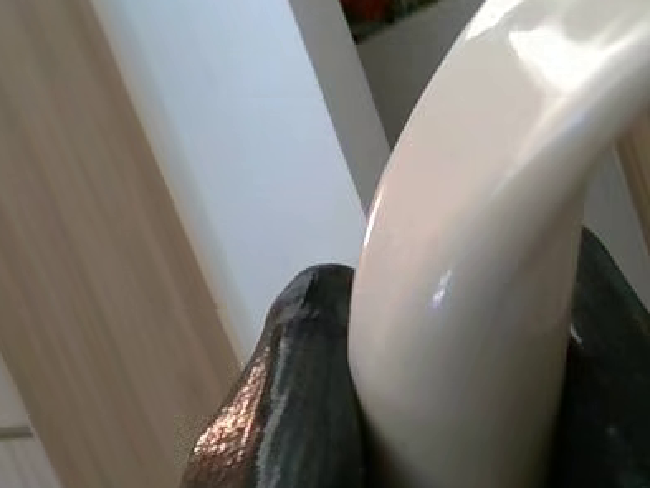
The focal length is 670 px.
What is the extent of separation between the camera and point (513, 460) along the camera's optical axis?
6.1cm

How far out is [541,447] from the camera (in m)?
0.061

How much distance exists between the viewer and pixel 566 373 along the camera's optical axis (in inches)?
2.42

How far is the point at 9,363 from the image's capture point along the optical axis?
100.1cm

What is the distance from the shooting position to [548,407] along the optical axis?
0.060 m

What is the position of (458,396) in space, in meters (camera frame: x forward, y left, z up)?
(0.058, -0.012, -0.013)

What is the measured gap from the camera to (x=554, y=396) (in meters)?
0.060

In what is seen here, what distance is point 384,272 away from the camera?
0.195 feet

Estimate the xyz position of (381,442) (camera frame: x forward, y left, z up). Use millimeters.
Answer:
(63, -5, -19)

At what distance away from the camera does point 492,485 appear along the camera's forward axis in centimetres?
6.1

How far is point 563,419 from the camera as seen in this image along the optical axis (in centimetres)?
6.1

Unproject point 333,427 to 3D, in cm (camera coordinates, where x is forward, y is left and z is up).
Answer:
(5.9, -0.1, -1.6)

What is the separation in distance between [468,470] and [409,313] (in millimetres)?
17
